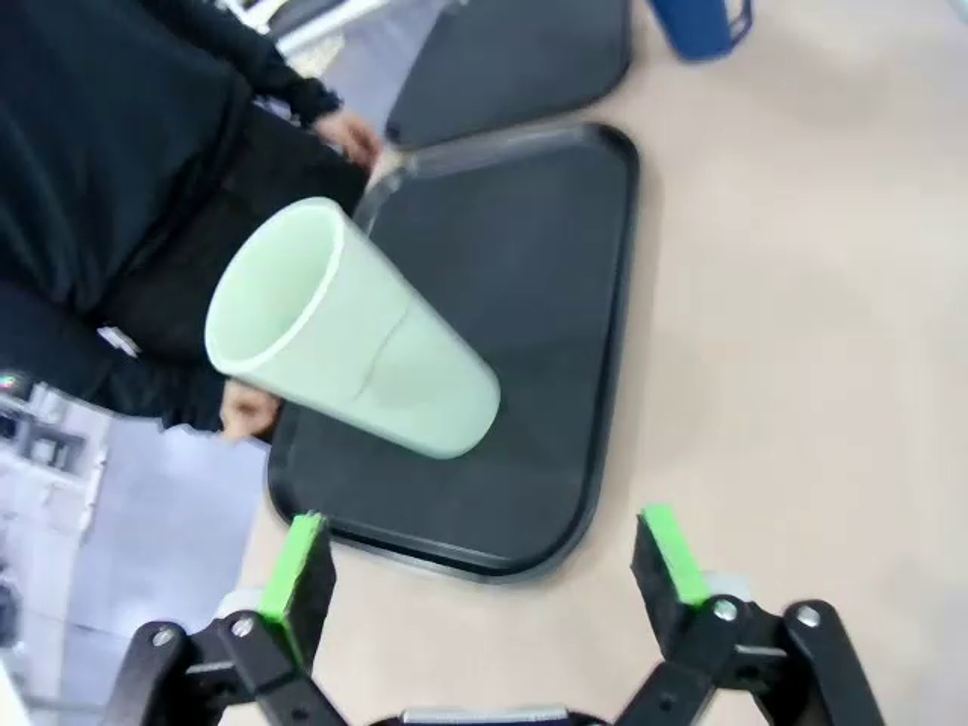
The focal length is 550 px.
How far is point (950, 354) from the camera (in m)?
0.21
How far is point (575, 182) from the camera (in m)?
0.38
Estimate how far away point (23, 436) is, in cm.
230.2
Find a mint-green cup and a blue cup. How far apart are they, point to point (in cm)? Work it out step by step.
Mint-green cup: pixel (318, 324), depth ≈ 20.9 cm
Blue cup: pixel (701, 31), depth ≈ 34.8 cm
Difference across the image ≈ 34.4 cm
Depth difference = 34.8 - 20.9 = 13.9 cm
Straight-line distance = sqrt(difference across the image^2 + depth difference^2) = sqrt(34.4^2 + 13.9^2) = 37.1 cm
